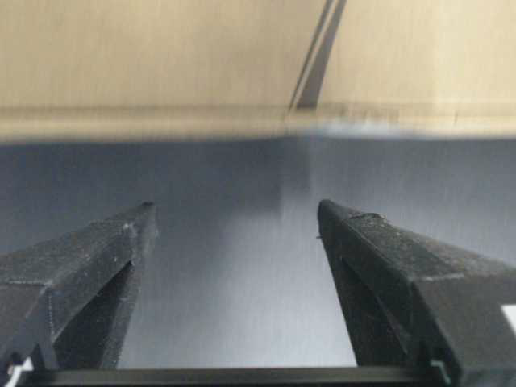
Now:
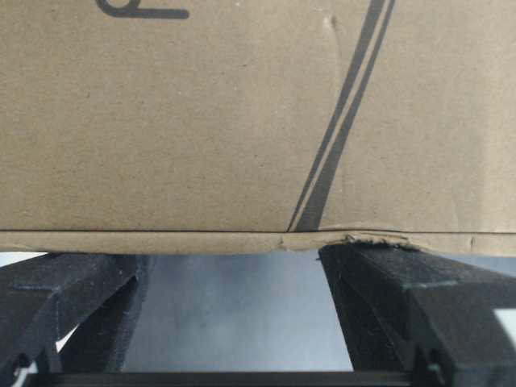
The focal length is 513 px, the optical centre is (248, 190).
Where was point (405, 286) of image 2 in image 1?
on the gripper
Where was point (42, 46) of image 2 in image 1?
out of view
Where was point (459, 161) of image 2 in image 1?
out of view
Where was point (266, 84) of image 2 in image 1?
out of view
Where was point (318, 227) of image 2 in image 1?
moved
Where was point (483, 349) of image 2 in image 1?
on the gripper
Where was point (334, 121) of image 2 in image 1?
out of view
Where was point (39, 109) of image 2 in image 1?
out of view
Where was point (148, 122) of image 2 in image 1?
out of view
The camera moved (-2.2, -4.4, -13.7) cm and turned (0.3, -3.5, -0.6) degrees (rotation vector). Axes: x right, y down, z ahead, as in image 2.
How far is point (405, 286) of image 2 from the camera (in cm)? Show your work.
Same point in image 1: it moves with the camera, so can't triangulate
Estimated depth ≈ 8.9 cm
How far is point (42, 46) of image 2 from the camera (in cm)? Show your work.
Same point in image 1: out of view, so can't triangulate
Estimated depth ≈ 11.4 cm
